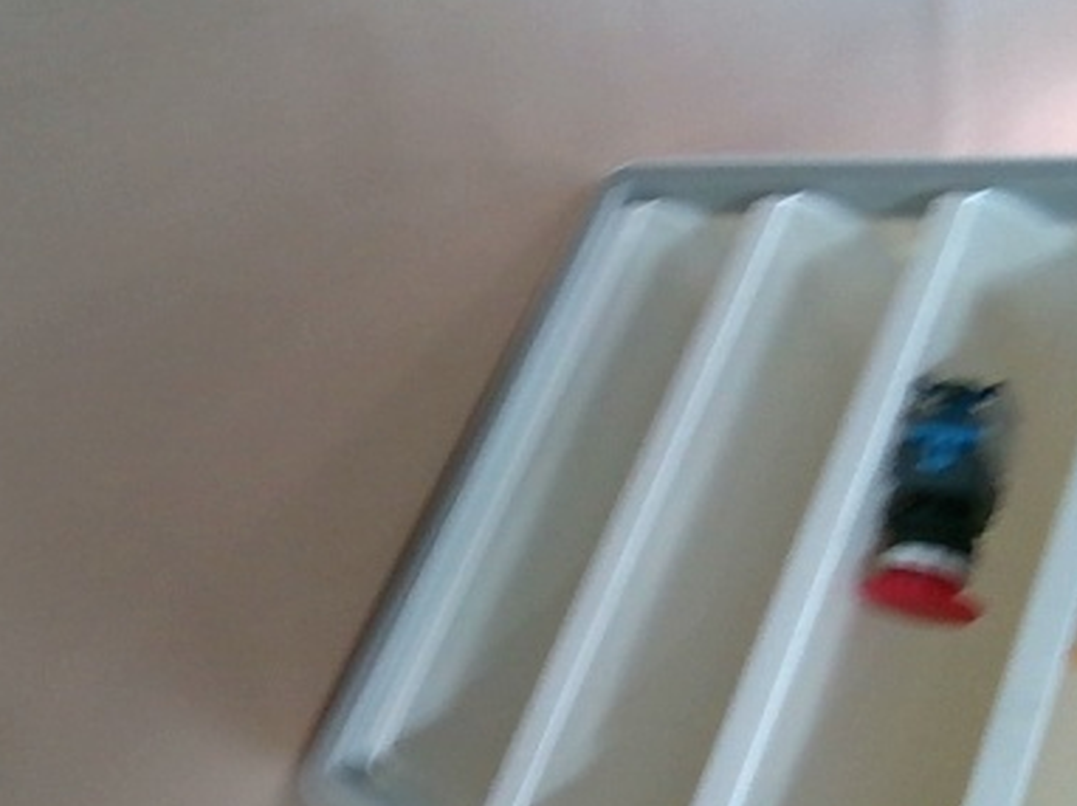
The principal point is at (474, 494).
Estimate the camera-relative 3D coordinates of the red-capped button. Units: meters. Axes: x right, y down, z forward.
0.147, 0.006, 0.349

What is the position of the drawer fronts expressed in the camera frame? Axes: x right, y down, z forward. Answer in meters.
0.074, 0.016, 0.379

